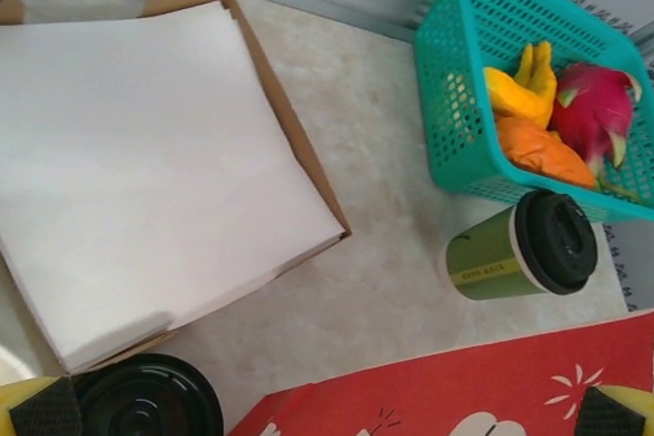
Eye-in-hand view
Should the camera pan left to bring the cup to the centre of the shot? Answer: No.
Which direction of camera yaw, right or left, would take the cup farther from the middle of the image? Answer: Left.
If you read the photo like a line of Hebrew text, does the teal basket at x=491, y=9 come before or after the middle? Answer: Before.
